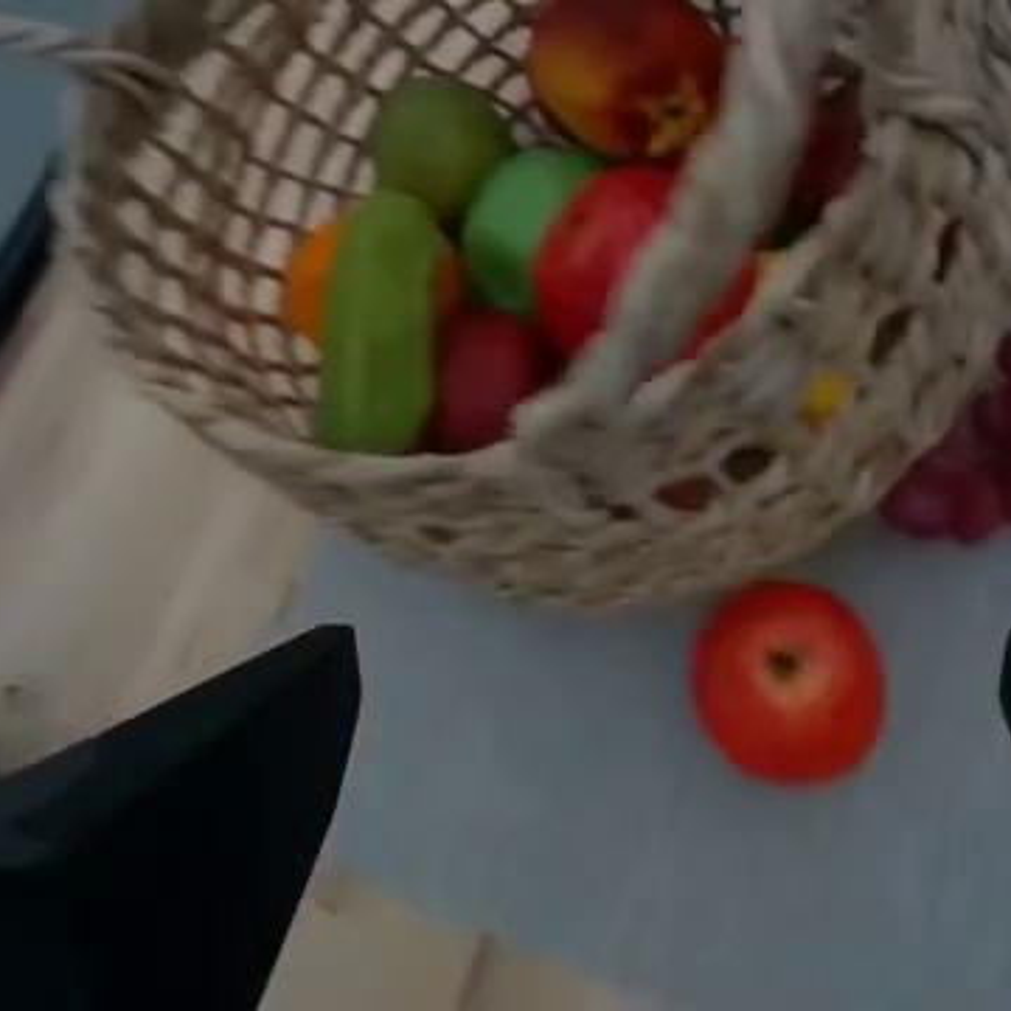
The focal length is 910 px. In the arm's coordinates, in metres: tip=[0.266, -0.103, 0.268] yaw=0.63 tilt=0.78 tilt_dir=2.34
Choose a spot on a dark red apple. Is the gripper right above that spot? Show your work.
Dark red apple: at (490, 349)
Where the gripper would land: (740, 846)
Offset right in the picture ≈ -0.087 m
Offset up in the picture ≈ 0.182 m
Picture right, in the arm's axes = (cos(yaw), sin(yaw)) = (cos(0.63), sin(0.63)) = (0.808, 0.589)
Picture up, in the arm's axes = (-sin(yaw), cos(yaw)) = (-0.589, 0.808)
Move = offset right × picture right + offset up × picture up = -0.087 × (0.808, 0.589) + 0.182 × (-0.589, 0.808) = (-0.177, 0.096) m
New position = tip + move = (0.266, -0.103) + (-0.177, 0.096) = (0.089, -0.007) m
Length of the move = √((-0.177)² + 0.096²) = 0.201 m
Lined up (within 0.02 m)? 0.201 ≥ 0.02, so no
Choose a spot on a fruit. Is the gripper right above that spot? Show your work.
Fruit: at (790, 686)
Where the gripper would land: (740, 846)
Offset right in the picture ≈ 0.022 m
Offset up in the picture ≈ 0.048 m
Picture right, in the arm's axes = (cos(yaw), sin(yaw)) = (cos(0.63), sin(0.63)) = (0.808, 0.589)
Picture up, in the arm's axes = (-sin(yaw), cos(yaw)) = (-0.589, 0.808)
Move = offset right × picture right + offset up × picture up = 0.022 × (0.808, 0.589) + 0.048 × (-0.589, 0.808) = (-0.010, 0.052) m
New position = tip + move = (0.266, -0.103) + (-0.010, 0.052) = (0.256, -0.051) m
Length of the move = √((-0.010)² + 0.052²) = 0.053 m
Lined up (within 0.02 m)? 0.053 ≥ 0.02, so no
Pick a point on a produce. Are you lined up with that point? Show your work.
Produce: at (442, 141)
Where the gripper would land: (740, 846)
Offset right in the picture ≈ -0.111 m
Offset up in the picture ≈ 0.287 m
Picture right, in the arm's axes = (cos(yaw), sin(yaw)) = (cos(0.63), sin(0.63)) = (0.808, 0.589)
Picture up, in the arm's axes = (-sin(yaw), cos(yaw)) = (-0.589, 0.808)
Move = offset right × picture right + offset up × picture up = -0.111 × (0.808, 0.589) + 0.287 × (-0.589, 0.808) = (-0.259, 0.167) m
New position = tip + move = (0.266, -0.103) + (-0.259, 0.167) = (0.007, 0.064) m
Length of the move = √((-0.259)² + 0.167²) = 0.308 m
Lined up (within 0.02 m)? 0.308 ≥ 0.02, so no
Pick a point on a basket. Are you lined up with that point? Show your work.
Basket: at (666, 481)
Where the gripper would land: (740, 846)
Offset right in the picture ≈ -0.011 m
Offset up in the picture ≈ 0.073 m
Picture right, in the arm's axes = (cos(yaw), sin(yaw)) = (cos(0.63), sin(0.63)) = (0.808, 0.589)
Picture up, in the arm's axes = (-sin(yaw), cos(yaw)) = (-0.589, 0.808)
Move = offset right × picture right + offset up × picture up = -0.011 × (0.808, 0.589) + 0.073 × (-0.589, 0.808) = (-0.052, 0.053) m
New position = tip + move = (0.266, -0.103) + (-0.052, 0.053) = (0.214, -0.050) m
Length of the move = √((-0.052)² + 0.053²) = 0.074 m
Lined up (within 0.02 m)? 0.074 ≥ 0.02, so no
